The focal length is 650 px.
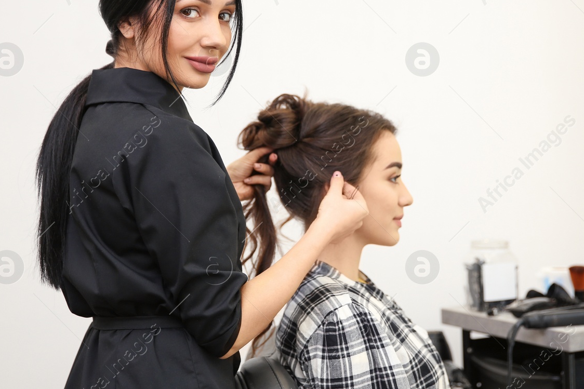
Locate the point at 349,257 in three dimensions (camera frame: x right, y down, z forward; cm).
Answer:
(13, 14, 149)

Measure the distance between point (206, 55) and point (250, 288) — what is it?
0.38 metres

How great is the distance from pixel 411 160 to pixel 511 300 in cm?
61

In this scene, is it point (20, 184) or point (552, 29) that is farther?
point (552, 29)

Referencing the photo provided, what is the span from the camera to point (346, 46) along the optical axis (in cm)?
224

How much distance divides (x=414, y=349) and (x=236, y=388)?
46 centimetres

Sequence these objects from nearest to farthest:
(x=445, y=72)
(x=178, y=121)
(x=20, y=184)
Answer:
(x=178, y=121) < (x=20, y=184) < (x=445, y=72)

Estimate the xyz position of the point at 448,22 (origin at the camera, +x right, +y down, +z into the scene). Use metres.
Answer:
(0.57, -0.63, 2.35)

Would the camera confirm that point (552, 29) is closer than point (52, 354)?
No

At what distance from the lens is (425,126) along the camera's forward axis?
2.32m

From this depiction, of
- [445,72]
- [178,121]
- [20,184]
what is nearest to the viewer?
[178,121]

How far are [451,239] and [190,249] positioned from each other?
1.60 meters

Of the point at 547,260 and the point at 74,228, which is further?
the point at 547,260

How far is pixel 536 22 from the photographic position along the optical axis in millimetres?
2448

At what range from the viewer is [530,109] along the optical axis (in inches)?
96.5

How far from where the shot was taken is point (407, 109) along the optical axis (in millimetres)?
2299

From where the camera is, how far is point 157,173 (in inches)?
37.0

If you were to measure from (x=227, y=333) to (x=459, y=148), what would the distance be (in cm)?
163

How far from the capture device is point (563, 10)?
8.10ft

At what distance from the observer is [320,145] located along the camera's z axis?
4.75ft

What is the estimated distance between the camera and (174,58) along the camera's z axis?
1.04 metres

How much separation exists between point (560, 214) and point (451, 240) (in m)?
0.49

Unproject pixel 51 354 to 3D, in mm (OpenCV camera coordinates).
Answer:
(-722, 479, 2021)
